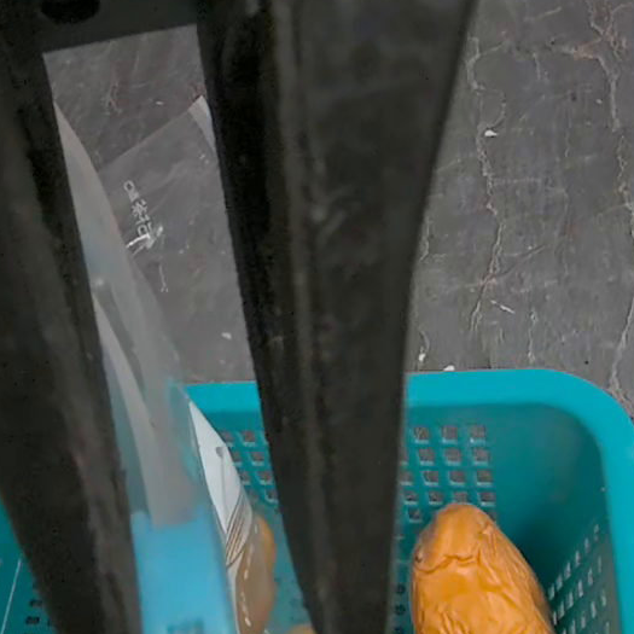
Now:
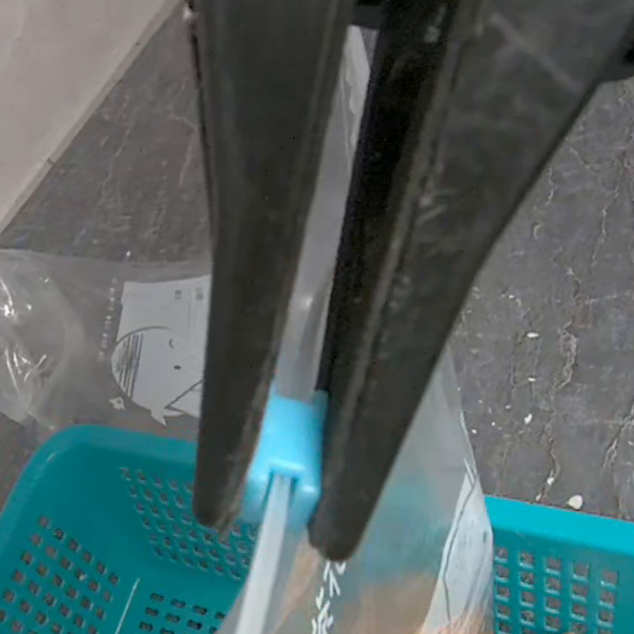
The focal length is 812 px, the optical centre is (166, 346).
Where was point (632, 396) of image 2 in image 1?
[488, 255]
